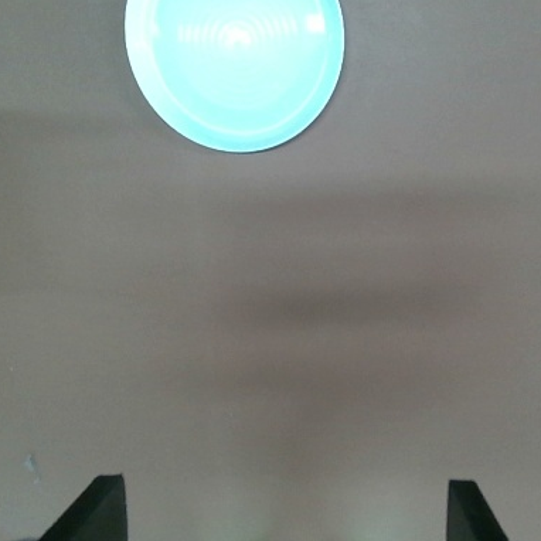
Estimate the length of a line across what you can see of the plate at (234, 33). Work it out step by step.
Real size ≈ 18.5 cm
Edge pixels: (128, 52), (343, 52)
Size in pixels = 343 - 128 = 215 px
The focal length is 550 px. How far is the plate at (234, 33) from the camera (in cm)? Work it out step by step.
Depth = focal length * real size / size in pixels = 550 * 18.5 / 215 = 47.3 cm
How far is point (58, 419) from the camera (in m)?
0.614
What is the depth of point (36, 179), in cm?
52.1
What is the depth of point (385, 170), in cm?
51.9
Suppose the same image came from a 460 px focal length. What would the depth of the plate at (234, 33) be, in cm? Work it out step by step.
Depth = focal length * real size / size in pixels = 460 * 18.5 / 215 = 39.6 cm
